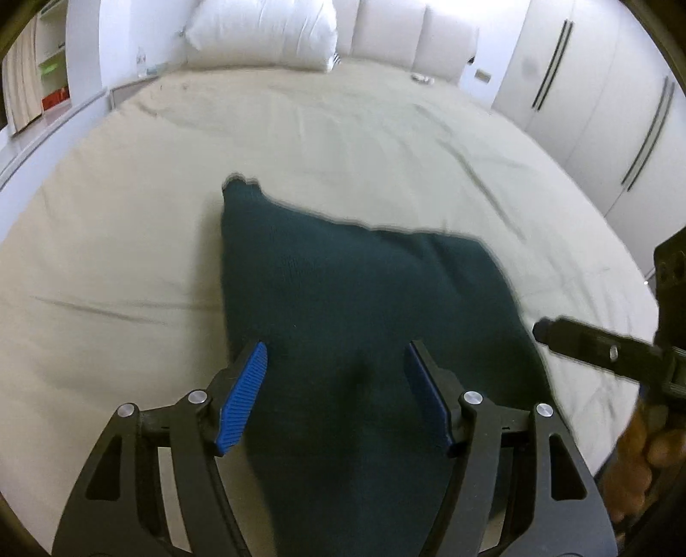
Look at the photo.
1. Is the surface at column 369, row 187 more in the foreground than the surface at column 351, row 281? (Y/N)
N
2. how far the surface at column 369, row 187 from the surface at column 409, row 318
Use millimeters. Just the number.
195
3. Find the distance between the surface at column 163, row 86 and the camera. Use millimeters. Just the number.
540
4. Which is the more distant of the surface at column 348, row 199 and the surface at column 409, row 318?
surface at column 348, row 199
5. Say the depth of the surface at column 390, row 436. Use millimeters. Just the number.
129
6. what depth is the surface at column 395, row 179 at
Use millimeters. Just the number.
340
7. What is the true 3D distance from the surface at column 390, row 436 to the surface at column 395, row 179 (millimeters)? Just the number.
312
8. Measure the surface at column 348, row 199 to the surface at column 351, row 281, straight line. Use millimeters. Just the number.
134
